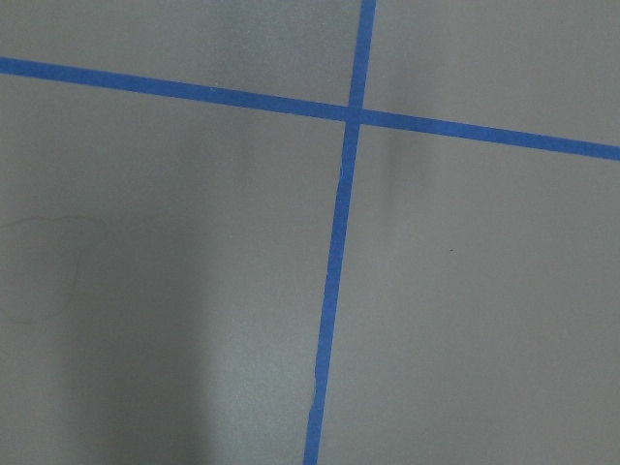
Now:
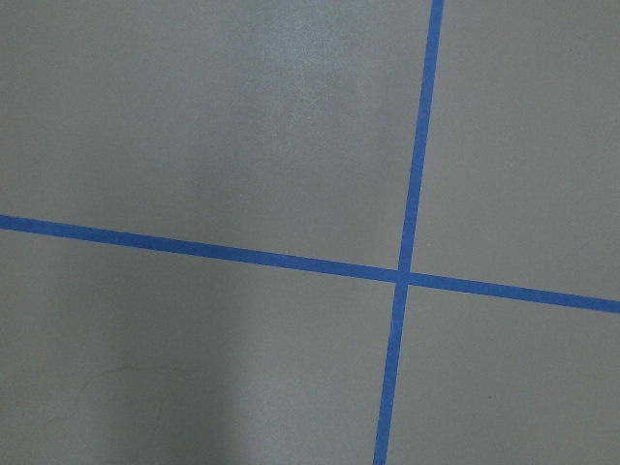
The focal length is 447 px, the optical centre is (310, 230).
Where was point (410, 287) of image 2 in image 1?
[362, 126]
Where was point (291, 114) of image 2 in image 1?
out of view
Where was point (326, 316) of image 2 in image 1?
[265, 159]
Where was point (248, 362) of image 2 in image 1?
[176, 212]
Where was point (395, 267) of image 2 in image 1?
[345, 103]
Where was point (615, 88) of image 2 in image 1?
out of view
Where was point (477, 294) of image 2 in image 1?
[439, 134]
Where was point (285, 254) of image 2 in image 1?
[214, 86]
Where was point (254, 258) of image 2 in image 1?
[177, 91]
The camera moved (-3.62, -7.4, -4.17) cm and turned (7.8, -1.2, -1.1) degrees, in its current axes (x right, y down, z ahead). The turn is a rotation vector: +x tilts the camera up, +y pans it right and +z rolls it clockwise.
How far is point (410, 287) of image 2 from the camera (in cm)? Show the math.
In image 1: (362, 126)
Lens distortion: small
Without the rotation = (362, 126) rotated by (-7.8, 1.2, 1.1) degrees = (372, 189)
Disparity in y = 189 − 287 = -98 px
Pixels from centre = 189 − 230 = -41 px
Depth = (focal length × move down − pixels from centre × move ahead) ÷ disparity = (447 × (-7.4) − (-41) × (-4.17)) ÷ (-98) = (-3307.8 − 170.97) ÷ (-98) = -3478.77 ÷ (-98) = 35.5 cm
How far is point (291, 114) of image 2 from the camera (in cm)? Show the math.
In image 1: out of view, so can't triangulate
Depth by eye ≈ 35.5 cm
